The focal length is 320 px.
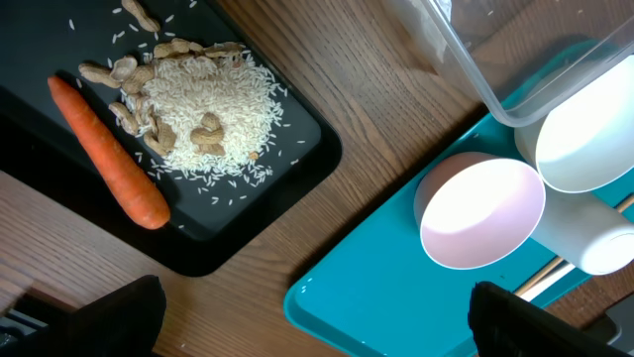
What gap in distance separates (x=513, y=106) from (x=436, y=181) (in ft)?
0.320

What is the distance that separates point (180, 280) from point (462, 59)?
32.8cm

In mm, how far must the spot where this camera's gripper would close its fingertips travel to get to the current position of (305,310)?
317

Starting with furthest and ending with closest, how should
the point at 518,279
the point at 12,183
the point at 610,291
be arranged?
1. the point at 610,291
2. the point at 518,279
3. the point at 12,183

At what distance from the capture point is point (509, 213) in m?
0.323

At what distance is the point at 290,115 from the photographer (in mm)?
271

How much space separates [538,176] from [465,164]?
0.066 meters

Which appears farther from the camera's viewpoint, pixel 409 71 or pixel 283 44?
pixel 409 71

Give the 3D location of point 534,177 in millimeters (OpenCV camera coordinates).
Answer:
(190, -2, 282)

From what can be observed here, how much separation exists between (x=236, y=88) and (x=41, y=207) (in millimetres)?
205

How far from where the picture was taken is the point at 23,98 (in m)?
0.236

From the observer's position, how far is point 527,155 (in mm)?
288

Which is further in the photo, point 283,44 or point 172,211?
point 172,211

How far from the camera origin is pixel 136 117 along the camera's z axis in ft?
0.806

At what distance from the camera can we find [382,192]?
0.324m

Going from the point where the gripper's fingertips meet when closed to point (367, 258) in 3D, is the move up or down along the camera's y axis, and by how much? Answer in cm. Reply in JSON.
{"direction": "down", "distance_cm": 5.4}

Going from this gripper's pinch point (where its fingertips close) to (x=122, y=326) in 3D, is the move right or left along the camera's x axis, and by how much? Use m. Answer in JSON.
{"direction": "left", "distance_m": 0.046}

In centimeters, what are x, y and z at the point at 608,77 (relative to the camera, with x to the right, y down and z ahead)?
(25.5, -9.0, 28.1)

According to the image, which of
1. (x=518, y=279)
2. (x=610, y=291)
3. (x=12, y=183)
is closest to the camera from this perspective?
(x=12, y=183)

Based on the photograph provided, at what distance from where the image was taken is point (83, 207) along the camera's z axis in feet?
0.834

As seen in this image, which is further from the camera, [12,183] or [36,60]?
[12,183]

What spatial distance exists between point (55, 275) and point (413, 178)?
36.2 centimetres

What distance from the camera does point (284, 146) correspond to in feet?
0.929

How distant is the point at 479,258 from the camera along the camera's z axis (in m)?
0.324

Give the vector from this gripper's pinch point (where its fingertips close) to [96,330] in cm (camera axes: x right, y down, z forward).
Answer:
(-4.6, -0.2, -2.8)

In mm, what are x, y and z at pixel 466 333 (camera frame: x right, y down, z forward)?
(211, 221, 458)

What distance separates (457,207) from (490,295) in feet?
0.882
